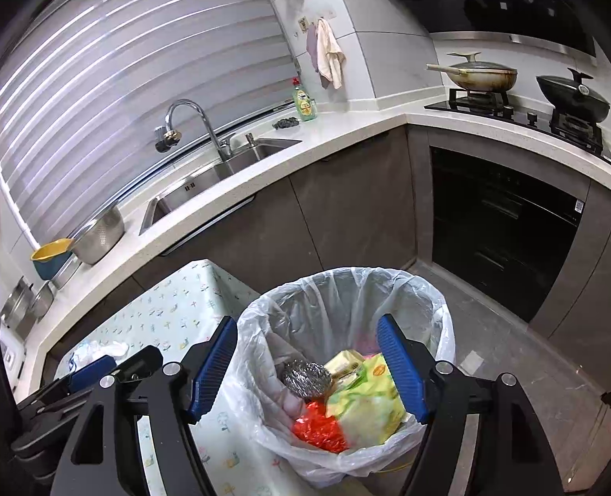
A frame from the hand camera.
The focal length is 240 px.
<question>Camera distance of the yellow-green packet? Tell me briefly. Not visible? Then just say "NOT_FOUND".</question>
<answer>It's about 23 cm away.</answer>
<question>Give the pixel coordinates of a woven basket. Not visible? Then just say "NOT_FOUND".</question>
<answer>NOT_FOUND</answer>
